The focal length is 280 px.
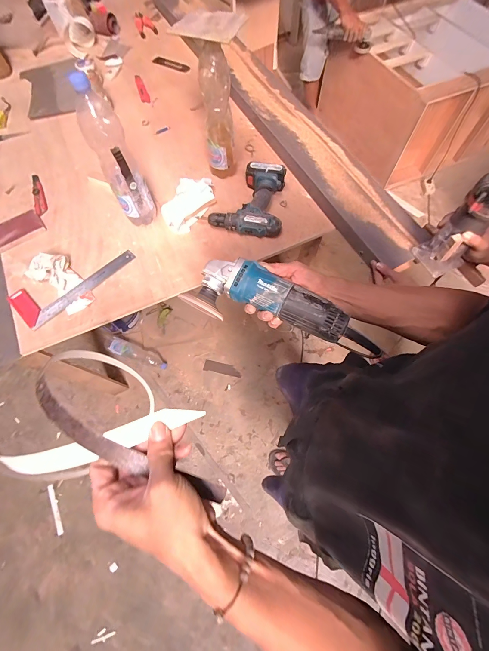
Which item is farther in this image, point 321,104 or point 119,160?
point 321,104

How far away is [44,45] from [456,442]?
6.815 ft

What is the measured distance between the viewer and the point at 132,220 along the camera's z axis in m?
0.797

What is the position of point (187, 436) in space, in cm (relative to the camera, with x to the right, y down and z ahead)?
(-27.0, 52.7, 134.2)

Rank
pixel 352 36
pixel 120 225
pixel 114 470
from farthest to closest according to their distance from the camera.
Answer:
pixel 352 36 > pixel 120 225 > pixel 114 470

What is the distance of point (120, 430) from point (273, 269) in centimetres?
32.3

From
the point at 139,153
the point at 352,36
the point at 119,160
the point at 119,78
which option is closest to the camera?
the point at 119,160

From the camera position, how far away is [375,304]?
457 mm

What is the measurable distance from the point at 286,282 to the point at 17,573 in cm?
166.2

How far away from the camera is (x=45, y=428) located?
1441 millimetres

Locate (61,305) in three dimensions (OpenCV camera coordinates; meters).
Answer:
(-0.456, -0.049, 0.705)

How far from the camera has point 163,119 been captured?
1023 mm

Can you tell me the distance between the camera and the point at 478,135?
196.3 cm

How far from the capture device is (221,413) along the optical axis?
1.421 meters

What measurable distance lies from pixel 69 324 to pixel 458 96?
2.157 meters

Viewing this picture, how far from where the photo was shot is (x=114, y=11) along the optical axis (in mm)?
1331

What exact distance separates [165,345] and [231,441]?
1.992 ft

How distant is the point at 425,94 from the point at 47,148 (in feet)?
6.181

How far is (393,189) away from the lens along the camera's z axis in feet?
6.616

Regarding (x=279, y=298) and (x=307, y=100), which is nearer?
(x=279, y=298)

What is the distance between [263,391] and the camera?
146.2cm

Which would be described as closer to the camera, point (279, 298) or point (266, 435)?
point (279, 298)

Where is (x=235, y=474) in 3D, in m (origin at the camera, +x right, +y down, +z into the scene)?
(-0.040, 0.685, 1.299)
